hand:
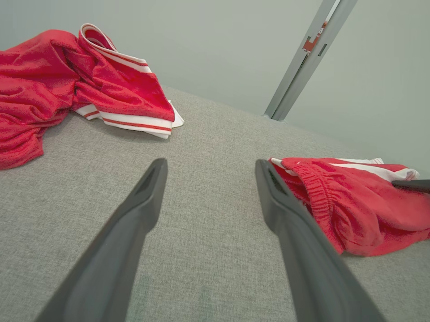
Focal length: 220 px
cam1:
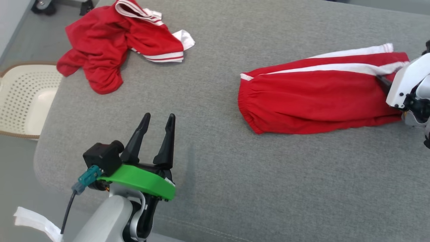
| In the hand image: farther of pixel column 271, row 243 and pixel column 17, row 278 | Pixel column 271, row 243 |
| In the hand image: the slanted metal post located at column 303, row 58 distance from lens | 64.9 centimetres |
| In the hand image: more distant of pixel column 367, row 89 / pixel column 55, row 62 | Pixel column 367, row 89 |
